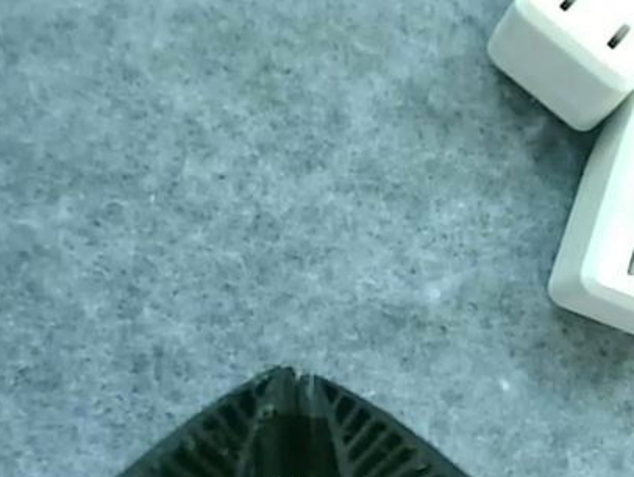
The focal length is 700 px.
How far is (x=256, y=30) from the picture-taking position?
0.154 metres

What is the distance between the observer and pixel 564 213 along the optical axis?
146 mm

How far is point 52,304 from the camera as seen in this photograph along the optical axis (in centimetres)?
14.2

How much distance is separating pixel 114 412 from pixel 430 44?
10.0 cm

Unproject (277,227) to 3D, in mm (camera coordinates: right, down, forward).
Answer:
(-8, -2, 145)

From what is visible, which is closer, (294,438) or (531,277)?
(294,438)

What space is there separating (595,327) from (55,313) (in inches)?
4.28

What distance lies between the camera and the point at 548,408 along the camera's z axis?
138 mm

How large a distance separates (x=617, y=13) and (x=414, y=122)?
0.145ft

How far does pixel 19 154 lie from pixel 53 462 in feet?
0.202

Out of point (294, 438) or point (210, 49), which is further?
point (210, 49)

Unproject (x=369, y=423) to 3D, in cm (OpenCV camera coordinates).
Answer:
(0.8, 2.9, 10.9)

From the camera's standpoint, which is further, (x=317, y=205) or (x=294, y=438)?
(x=317, y=205)

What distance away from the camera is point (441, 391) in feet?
0.455

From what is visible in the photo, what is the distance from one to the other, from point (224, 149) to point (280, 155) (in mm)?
12

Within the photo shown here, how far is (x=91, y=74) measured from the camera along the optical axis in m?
0.151

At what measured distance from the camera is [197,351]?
14.0cm

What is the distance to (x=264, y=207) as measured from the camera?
0.479 ft

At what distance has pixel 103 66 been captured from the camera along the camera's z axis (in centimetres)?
15.2

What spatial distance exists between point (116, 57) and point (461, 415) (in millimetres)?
103

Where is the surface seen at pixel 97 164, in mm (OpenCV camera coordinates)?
(-45, -15, 147)
